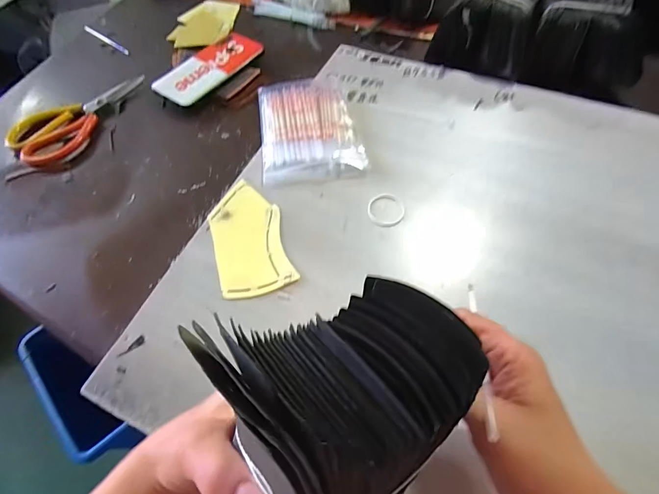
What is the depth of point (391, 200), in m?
0.41
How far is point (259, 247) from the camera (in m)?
0.39
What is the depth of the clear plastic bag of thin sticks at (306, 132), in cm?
47.5
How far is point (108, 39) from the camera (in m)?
0.62
